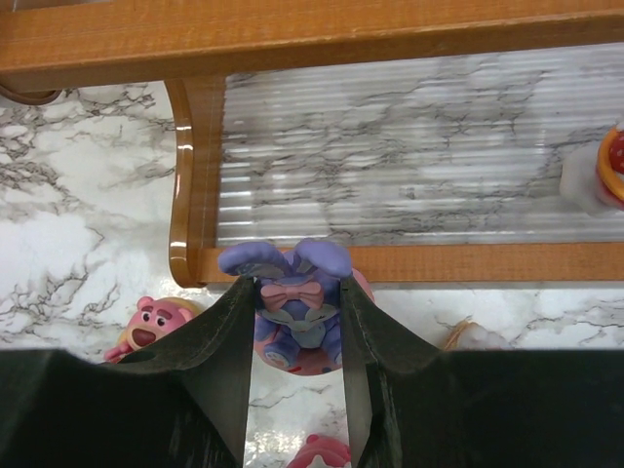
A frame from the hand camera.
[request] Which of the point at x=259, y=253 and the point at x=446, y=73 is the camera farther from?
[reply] the point at x=446, y=73
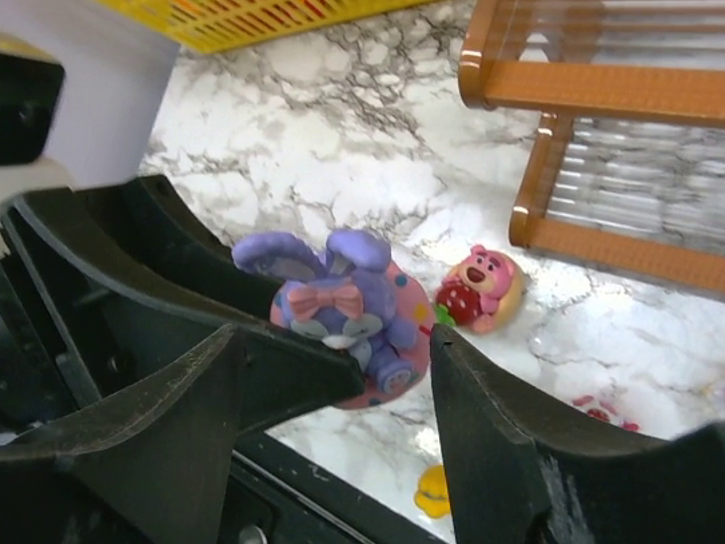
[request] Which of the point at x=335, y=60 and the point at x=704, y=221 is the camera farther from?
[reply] the point at x=335, y=60
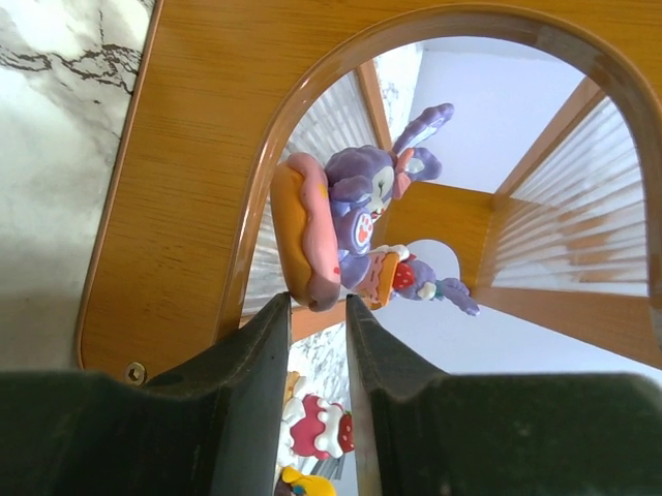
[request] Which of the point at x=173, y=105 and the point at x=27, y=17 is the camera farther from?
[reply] the point at x=173, y=105
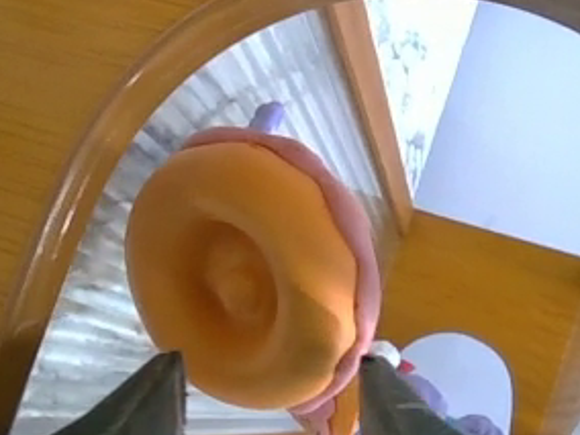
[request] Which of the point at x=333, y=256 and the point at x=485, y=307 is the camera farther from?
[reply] the point at x=485, y=307
